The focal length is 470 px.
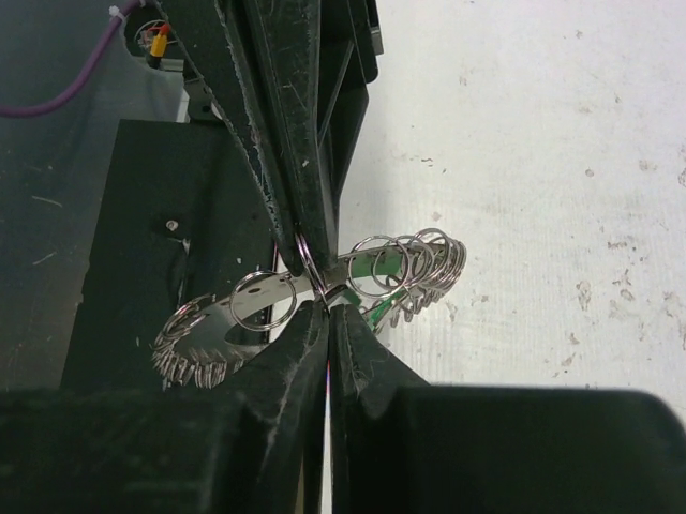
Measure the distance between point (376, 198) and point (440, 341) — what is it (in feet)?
0.38

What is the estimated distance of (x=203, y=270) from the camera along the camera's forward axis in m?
0.34

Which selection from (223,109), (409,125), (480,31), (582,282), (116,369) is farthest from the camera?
(480,31)

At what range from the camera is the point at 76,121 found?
1.211 feet

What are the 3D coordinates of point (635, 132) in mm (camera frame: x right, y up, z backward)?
(241, 103, -384)

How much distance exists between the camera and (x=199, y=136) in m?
0.37

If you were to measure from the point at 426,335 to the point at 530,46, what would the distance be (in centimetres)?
27.3

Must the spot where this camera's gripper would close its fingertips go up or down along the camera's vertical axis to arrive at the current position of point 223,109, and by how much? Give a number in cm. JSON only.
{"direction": "up", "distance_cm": 5.9}

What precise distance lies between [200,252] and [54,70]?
0.688ft

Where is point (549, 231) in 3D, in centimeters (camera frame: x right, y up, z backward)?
(15.7, 1.9, -35.5)

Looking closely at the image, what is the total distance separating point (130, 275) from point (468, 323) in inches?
9.67

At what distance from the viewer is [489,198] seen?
36.2cm

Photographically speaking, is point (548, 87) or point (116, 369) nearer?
point (116, 369)

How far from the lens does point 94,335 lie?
32.0cm

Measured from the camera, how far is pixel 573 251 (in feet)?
1.15

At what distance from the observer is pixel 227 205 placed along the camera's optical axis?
35.2 cm

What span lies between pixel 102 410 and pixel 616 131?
442 millimetres

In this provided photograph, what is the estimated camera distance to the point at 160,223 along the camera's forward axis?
13.59 inches

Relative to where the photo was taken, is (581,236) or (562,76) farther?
(562,76)

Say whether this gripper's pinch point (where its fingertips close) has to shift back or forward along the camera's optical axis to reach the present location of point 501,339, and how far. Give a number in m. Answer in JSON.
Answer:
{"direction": "forward", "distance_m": 0.181}

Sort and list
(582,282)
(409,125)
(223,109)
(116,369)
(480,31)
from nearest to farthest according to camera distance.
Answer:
(223,109) → (116,369) → (582,282) → (409,125) → (480,31)

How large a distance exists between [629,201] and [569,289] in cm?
9.2

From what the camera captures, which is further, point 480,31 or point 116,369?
point 480,31

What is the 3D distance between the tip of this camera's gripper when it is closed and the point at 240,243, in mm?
209

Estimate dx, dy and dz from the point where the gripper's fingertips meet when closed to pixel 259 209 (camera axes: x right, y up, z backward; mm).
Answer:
(-58, 54, -202)

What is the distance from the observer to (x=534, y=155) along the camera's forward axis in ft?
1.23

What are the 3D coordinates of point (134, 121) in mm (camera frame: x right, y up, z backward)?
(-167, 109, -369)
